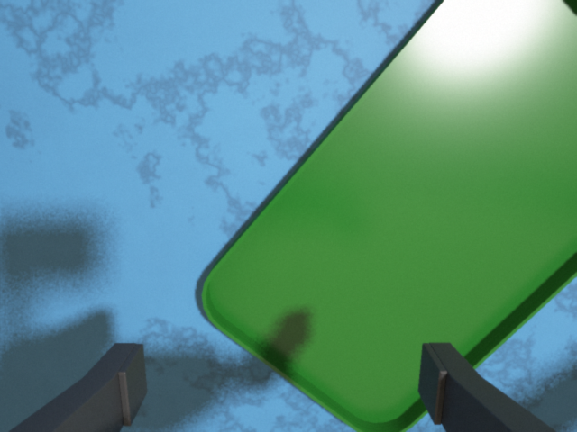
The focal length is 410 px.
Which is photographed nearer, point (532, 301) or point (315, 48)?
point (315, 48)

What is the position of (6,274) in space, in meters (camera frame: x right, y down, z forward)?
(-0.162, 0.033, 0.233)

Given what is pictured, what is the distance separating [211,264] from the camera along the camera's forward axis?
0.232 meters

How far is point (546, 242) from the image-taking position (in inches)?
8.92

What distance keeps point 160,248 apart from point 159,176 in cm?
4.1

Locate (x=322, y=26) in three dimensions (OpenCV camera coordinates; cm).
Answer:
(1.7, -9.5, 20.2)

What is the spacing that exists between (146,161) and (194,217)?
39 millimetres

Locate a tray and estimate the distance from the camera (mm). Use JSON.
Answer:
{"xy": [417, 215], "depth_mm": 222}

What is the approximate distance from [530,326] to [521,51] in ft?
0.511

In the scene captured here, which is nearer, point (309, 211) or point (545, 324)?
point (309, 211)

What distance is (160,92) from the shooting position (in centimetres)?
20.9

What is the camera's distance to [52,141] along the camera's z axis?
0.706 ft

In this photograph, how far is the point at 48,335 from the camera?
0.242 m

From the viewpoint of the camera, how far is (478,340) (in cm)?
24.1

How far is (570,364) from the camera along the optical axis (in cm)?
24.8

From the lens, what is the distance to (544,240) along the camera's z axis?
0.226 metres

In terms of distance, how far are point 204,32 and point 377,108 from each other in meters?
0.095
